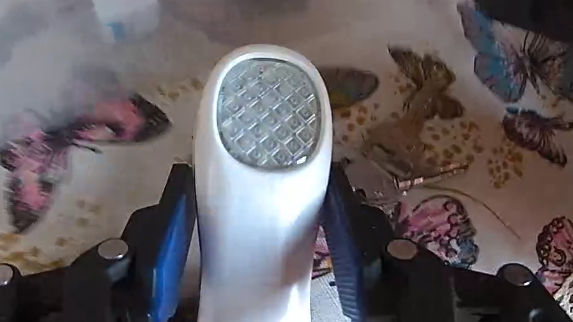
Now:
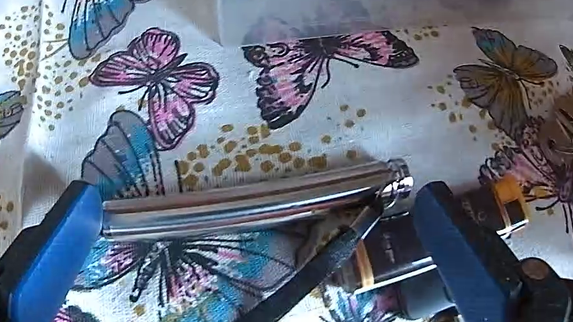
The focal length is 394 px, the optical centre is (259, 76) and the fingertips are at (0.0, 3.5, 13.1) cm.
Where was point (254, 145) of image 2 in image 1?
[5, 253]
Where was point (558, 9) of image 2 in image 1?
out of view
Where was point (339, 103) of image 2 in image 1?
[76, 198]
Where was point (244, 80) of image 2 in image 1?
out of view
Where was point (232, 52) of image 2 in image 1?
out of view
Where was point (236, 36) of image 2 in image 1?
out of view
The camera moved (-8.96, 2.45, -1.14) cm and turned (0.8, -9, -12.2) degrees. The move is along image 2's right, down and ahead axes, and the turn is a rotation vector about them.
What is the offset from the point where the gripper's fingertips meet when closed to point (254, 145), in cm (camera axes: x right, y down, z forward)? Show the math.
Match in image 1: (5, 253)
Lens distortion: too large to triangulate
Depth by eye ≈ 14.3 cm
Right of the camera = (x - centre x) · depth / focal length = (254 - 259) · 14.3 / 394 = -0.2 cm
Down from the camera = (y - centre y) · depth / focal length = (145 - 76) · 14.3 / 394 = 2.5 cm
From the fingertips = (right, down, depth) - fingertips = (-0.2, 2.5, 14.3) - (0.0, 3.5, 13.1) = (-0.2, -1.0, 1.2) cm
Between the fingers? maybe
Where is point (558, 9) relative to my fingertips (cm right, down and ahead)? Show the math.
Match in image 1: out of view, so can't triangulate
Depth by eye ≈ 19.7 cm
Right of the camera ≈ 19.3 cm
Down from the camera ≈ -4.3 cm
From the fingertips = (right, down, depth) - fingertips = (19.3, -4.3, 19.7) - (0.0, 3.5, 13.1) = (19.3, -7.8, 6.6) cm
Between the fingers? no
